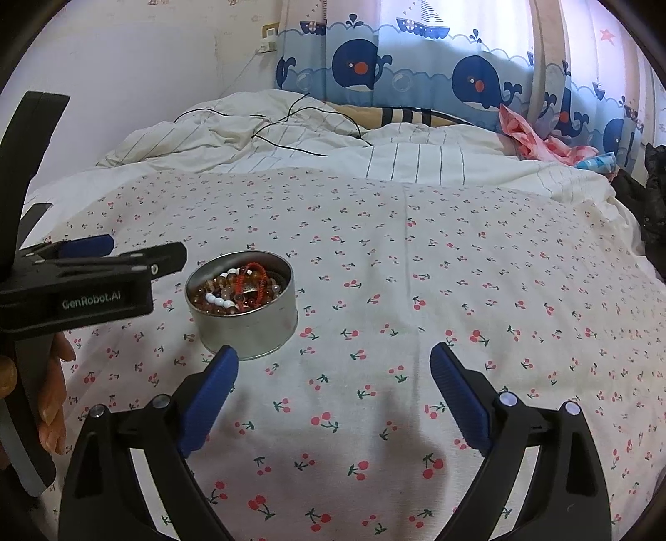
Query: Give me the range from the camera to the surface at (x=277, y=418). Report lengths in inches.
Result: 6.2in
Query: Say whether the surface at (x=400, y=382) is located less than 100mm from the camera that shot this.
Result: no
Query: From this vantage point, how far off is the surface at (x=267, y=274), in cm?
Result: 24.9cm
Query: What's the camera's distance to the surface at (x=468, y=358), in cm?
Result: 18.6cm
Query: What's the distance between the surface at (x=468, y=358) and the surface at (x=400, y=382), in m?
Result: 0.070m
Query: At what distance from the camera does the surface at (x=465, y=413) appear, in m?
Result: 0.071m
